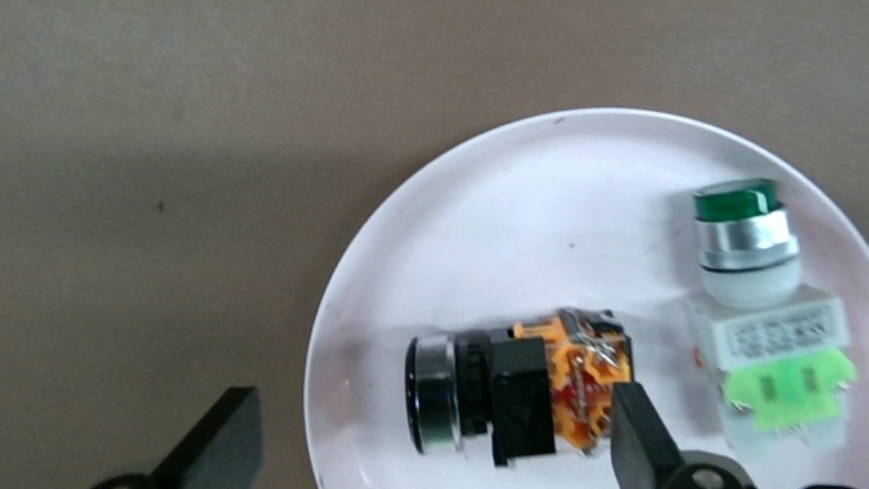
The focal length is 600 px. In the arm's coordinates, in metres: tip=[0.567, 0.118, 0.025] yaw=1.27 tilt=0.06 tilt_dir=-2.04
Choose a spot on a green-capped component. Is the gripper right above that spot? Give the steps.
Green-capped component: at (748, 298)
Going straight down, the gripper lands at: (443, 385)
Offset right in the picture ≈ 0.088 m
Offset up in the picture ≈ 0.024 m
Picture right, in the arm's axes = (cos(yaw), sin(yaw)) = (cos(1.27), sin(1.27)) = (0.296, 0.955)
Picture up, in the arm's axes = (-sin(yaw), cos(yaw)) = (-0.955, 0.296)
Move = offset right * picture right + offset up * picture up = 0.088 * (0.296, 0.955) + 0.024 * (-0.955, 0.296) = (0.003, 0.091) m
Goal = tip + move = (0.567, 0.118) + (0.003, 0.091) = (0.570, 0.209) m
Length of the move = sqrt(0.003^2 + 0.091^2) = 0.091 m
Lined up (within 0.02 m)? 0.091 >= 0.02, so no
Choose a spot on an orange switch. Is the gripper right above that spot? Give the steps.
Orange switch: at (509, 388)
Going straight down, the gripper lands at: (443, 385)
Offset right in the picture ≈ 0.019 m
Offset up in the picture ≈ -0.001 m
Picture right, in the arm's axes = (cos(yaw), sin(yaw)) = (cos(1.27), sin(1.27)) = (0.296, 0.955)
Picture up, in the arm's axes = (-sin(yaw), cos(yaw)) = (-0.955, 0.296)
Move = offset right * picture right + offset up * picture up = 0.019 * (0.296, 0.955) + (-0.001) * (-0.955, 0.296) = (0.007, 0.018) m
Goal = tip + move = (0.567, 0.118) + (0.007, 0.018) = (0.574, 0.136) m
Length of the move = sqrt(0.007^2 + 0.018^2) = 0.019 m
Lined up (within 0.02 m)? 0.019 < 0.02, so yes
